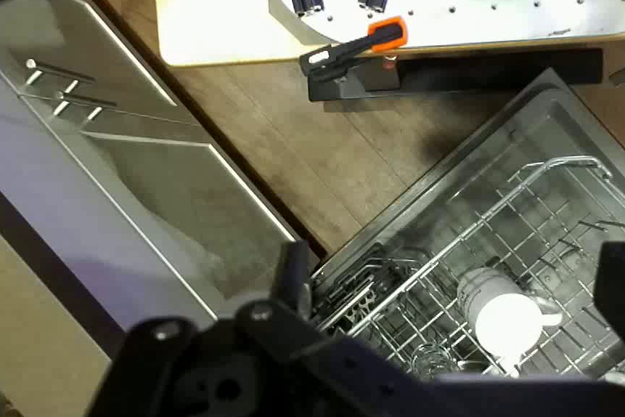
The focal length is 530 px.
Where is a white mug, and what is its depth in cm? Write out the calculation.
Pixel: (508, 323)
Opposite edges: (477, 340), (520, 289)
Span in the image = √((520 - 477)² + (340 - 289)²) = 67 px
Physical span ≈ 8.2 cm
Distance = focal length · physical span / span in the image = 530 · 8.2 / 67 = 64.9 cm
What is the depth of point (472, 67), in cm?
129.6
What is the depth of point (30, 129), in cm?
62.7
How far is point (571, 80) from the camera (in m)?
1.247
